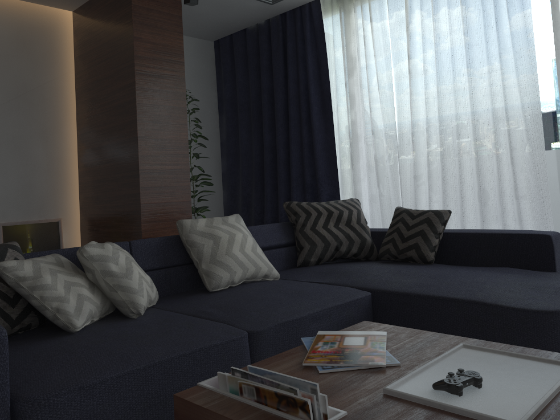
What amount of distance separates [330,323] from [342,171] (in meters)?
2.40

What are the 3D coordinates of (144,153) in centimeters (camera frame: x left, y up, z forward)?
(101, 43, 375)

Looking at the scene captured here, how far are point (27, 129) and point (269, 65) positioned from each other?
2.32 metres

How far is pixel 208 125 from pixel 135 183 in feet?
6.19

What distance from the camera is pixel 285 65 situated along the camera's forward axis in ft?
15.9

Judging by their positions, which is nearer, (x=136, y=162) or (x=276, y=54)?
(x=136, y=162)

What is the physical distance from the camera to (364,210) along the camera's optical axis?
4.41 meters

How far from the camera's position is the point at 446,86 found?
3.78 m

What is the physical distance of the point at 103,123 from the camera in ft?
13.4

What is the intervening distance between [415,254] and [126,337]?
6.09 ft

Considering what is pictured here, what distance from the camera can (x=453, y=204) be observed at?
3.83 metres

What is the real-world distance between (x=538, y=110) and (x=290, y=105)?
2.20 meters

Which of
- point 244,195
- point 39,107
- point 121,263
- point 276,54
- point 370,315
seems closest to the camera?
point 121,263

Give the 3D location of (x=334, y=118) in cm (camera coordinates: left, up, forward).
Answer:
(-50, 83, 456)

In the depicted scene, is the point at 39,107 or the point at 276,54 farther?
the point at 276,54

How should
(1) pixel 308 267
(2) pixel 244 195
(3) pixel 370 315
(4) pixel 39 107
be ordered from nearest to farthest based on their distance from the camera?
(3) pixel 370 315, (1) pixel 308 267, (4) pixel 39 107, (2) pixel 244 195

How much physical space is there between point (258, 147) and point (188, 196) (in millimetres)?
1347

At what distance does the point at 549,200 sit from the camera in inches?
132

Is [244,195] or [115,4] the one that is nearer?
[115,4]

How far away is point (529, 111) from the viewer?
338 centimetres

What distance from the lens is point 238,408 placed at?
1.16 m

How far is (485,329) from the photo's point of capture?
220 centimetres

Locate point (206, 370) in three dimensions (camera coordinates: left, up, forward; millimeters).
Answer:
(255, -553, 1807)
